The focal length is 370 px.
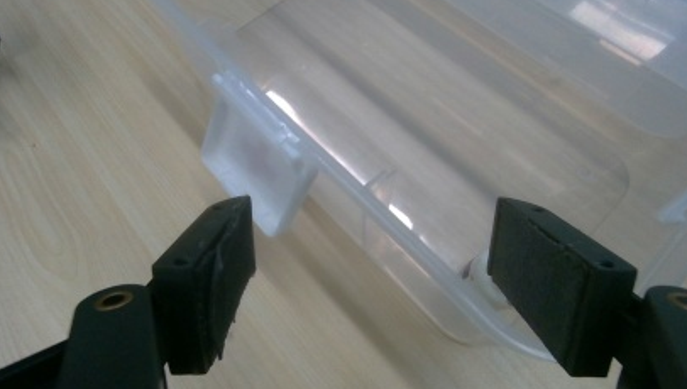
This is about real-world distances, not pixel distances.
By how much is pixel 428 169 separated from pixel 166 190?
187mm

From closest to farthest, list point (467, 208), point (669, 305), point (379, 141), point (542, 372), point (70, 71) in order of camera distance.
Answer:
1. point (669, 305)
2. point (542, 372)
3. point (467, 208)
4. point (379, 141)
5. point (70, 71)

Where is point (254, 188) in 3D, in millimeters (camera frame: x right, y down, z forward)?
(-47, -3, 194)

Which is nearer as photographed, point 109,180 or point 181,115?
point 109,180

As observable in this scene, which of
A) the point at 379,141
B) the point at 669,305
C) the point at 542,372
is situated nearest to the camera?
the point at 669,305

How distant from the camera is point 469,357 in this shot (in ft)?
0.698

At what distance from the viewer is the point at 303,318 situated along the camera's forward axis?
223 millimetres

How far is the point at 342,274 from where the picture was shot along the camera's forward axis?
0.766 ft

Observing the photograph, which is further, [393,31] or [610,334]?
[393,31]

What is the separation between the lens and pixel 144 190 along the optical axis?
0.261 meters

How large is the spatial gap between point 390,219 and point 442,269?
46mm

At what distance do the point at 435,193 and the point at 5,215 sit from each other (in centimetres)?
30.3

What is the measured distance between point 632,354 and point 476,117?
0.754 ft

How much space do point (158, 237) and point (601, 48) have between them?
0.367m

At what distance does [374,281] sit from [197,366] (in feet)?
0.555

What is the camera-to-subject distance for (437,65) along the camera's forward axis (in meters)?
0.295

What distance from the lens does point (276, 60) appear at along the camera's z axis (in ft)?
0.993

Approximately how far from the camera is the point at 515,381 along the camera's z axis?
0.680 ft

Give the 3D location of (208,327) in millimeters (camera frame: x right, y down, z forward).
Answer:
(-26, 26, 71)

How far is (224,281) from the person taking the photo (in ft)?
0.255

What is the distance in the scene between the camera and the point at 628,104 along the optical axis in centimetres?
27.5

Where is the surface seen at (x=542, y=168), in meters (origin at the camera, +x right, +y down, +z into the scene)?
(0.139, -0.018, 0.258)

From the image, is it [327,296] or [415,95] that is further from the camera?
[415,95]
